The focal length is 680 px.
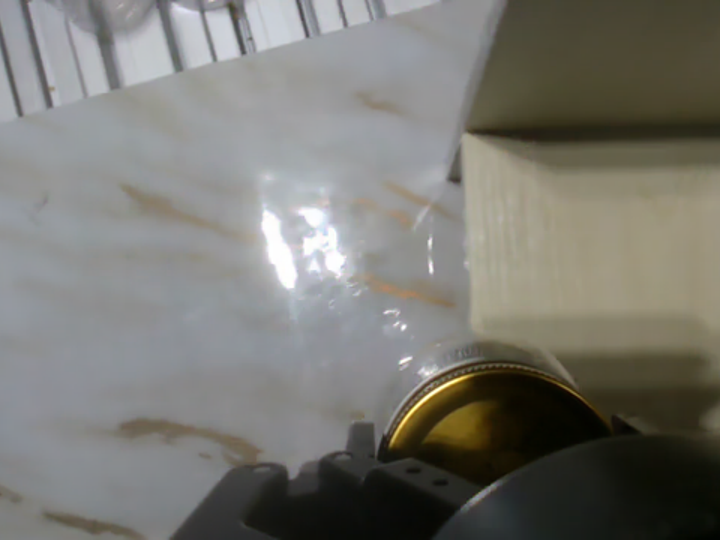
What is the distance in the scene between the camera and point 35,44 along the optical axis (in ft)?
1.51

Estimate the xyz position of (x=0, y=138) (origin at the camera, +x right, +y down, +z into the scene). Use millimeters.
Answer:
(-238, -87, 457)

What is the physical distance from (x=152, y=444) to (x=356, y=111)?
0.25 m

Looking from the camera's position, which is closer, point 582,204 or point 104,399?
point 582,204

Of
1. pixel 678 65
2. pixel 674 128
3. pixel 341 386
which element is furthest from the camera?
pixel 341 386

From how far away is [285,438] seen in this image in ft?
1.44

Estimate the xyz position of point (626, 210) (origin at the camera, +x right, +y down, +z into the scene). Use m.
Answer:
(0.121, -0.027, 0.305)

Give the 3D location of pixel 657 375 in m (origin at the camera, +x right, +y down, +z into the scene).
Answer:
(0.133, 0.047, 0.301)

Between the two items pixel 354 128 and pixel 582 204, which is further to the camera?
pixel 354 128

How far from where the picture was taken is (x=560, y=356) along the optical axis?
0.998 feet

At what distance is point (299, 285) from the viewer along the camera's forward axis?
1.456 feet

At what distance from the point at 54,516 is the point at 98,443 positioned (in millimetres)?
54

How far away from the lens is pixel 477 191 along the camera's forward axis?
31.0 centimetres

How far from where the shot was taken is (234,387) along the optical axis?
1.451 ft

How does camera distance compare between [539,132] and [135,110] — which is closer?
[539,132]

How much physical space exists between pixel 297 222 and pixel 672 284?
23.4 centimetres

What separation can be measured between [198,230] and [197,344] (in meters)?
0.07

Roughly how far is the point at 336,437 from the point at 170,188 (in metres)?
0.20

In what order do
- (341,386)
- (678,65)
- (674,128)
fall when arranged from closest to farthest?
(678,65) → (674,128) → (341,386)

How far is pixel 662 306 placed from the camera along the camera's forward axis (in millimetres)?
303

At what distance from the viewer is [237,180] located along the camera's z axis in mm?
449

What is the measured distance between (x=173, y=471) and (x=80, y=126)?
0.23 m

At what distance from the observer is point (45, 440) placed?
446 millimetres
